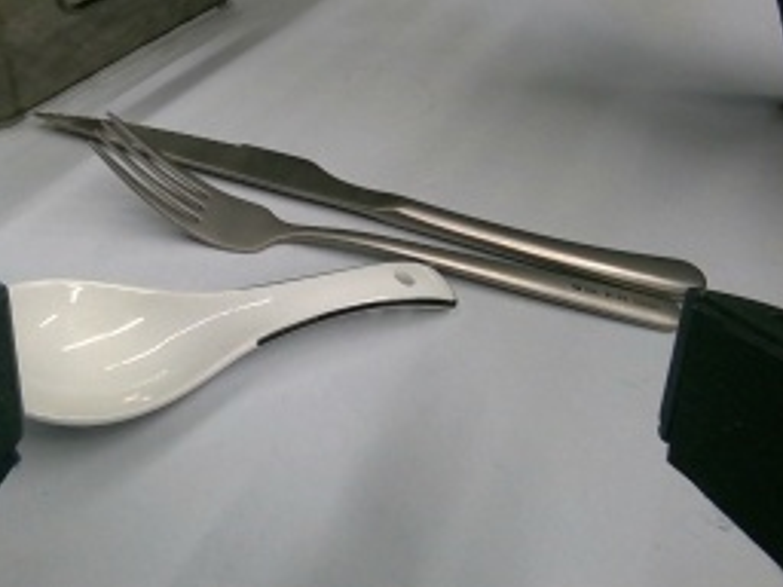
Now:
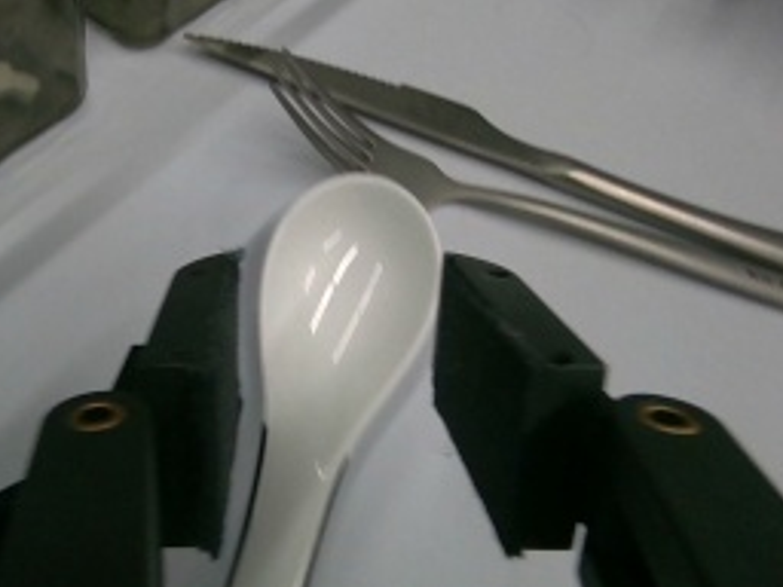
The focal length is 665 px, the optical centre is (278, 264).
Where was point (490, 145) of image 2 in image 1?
[324, 190]
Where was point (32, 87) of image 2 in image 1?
out of view
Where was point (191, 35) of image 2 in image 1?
[40, 113]
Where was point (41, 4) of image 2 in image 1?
out of view
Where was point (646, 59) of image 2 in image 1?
[487, 112]
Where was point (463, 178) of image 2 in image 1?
[295, 221]
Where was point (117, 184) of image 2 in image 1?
out of view
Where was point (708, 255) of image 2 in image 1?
[532, 272]
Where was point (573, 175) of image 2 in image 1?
[402, 212]
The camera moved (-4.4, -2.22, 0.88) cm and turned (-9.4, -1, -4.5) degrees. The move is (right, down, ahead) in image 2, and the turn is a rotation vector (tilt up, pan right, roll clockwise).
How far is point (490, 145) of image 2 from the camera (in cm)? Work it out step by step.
In image 1: (324, 190)
Lens distortion: small
With the camera's turn undone = (324, 190) rotated by (9.4, 1, 4.5) degrees = (348, 81)
Disparity in x = 348 - 490 = -142 px
Pixels from centre = 348 - 278 = 70 px
Depth = (focal length * move right - pixels from centre * move ahead) / disparity = (665 * (-4.4) - 70 * 0.88) / (-142) = (-2926 - 61.6) / (-142) = -2987.6 / (-142) = 21.0 cm
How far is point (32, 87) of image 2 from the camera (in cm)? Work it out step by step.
In image 1: out of view, so can't triangulate
Depth by eye ~ 16.7 cm
